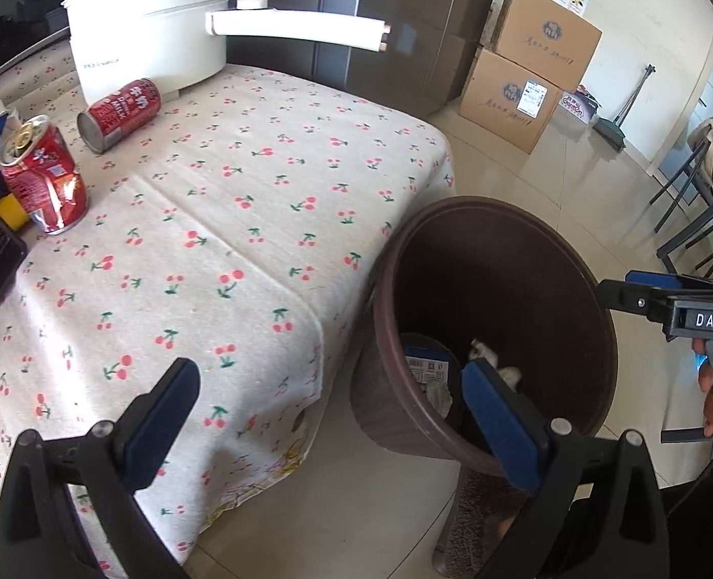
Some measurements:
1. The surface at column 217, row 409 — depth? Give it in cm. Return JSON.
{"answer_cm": 12.4}
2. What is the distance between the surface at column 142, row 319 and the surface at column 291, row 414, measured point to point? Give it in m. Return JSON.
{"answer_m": 0.132}
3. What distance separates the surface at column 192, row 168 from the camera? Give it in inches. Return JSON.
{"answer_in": 8.2}
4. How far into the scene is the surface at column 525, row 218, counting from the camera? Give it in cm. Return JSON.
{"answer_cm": 29.5}
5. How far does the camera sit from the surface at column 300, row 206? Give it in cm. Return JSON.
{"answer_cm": 20.2}
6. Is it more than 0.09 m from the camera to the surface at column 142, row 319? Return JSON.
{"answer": true}
